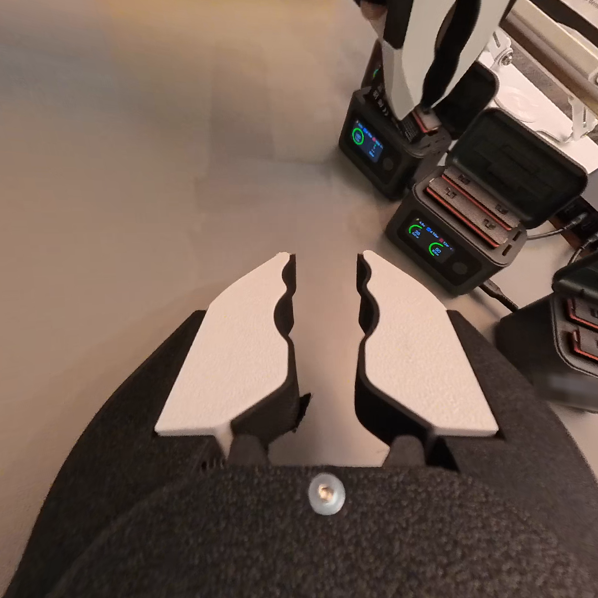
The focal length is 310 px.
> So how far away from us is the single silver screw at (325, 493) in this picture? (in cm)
approx. 5.5 cm
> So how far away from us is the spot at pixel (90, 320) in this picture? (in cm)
approx. 17.4 cm
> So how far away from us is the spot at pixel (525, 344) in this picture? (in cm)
approx. 17.5 cm
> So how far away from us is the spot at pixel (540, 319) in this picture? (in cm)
approx. 17.0 cm
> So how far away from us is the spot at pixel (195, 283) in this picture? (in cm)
approx. 19.1 cm
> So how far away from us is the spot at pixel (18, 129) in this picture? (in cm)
approx. 21.5 cm
